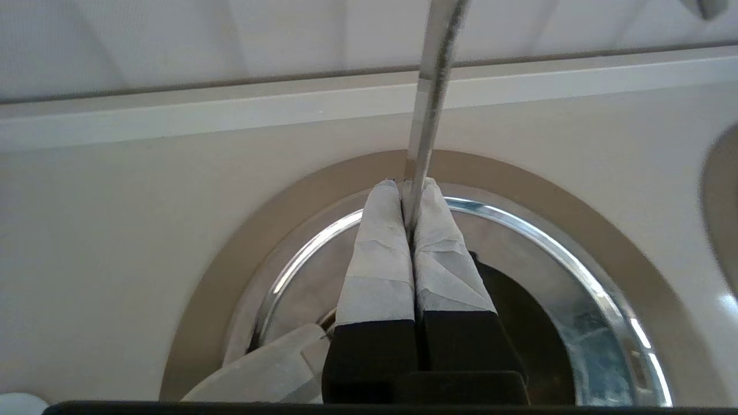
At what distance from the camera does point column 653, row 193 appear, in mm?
285 millimeters
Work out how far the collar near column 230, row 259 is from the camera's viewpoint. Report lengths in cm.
23.7 centimeters
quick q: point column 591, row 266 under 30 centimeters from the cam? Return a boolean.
true
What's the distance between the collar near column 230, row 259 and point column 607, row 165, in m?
0.292 meters
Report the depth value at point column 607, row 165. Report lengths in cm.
29.6 centimeters
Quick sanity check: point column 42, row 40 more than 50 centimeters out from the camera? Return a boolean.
false
